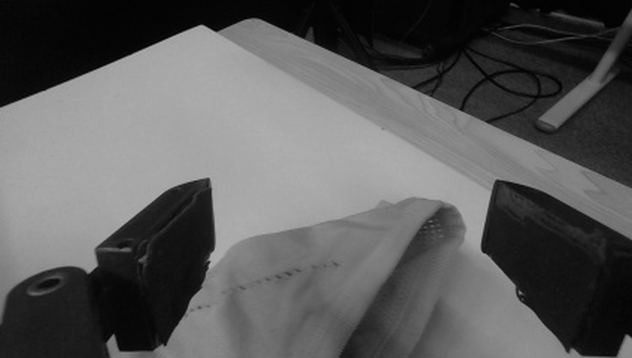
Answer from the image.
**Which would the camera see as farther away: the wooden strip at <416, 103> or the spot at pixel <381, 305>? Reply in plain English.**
Measured from the camera, the farther of the wooden strip at <416, 103> and the spot at pixel <381, 305> is the wooden strip at <416, 103>.

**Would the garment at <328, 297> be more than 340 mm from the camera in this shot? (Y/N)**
N

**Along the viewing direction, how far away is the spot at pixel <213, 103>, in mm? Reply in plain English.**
From the viewpoint of this photo, the spot at pixel <213, 103> is 386 mm away.

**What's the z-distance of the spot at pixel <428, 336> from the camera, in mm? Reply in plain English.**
The spot at pixel <428, 336> appears at a camera distance of 196 mm.

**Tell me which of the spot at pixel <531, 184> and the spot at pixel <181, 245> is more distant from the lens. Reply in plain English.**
As for the spot at pixel <531, 184> and the spot at pixel <181, 245>, the farther away is the spot at pixel <531, 184>.

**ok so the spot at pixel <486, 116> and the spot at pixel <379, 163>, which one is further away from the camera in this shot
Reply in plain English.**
When the spot at pixel <486, 116> and the spot at pixel <379, 163> are compared by camera distance, the farther is the spot at pixel <486, 116>.

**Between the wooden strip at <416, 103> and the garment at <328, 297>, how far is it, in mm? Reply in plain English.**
Straight-line distance, the garment at <328, 297> to the wooden strip at <416, 103>: 296 mm.

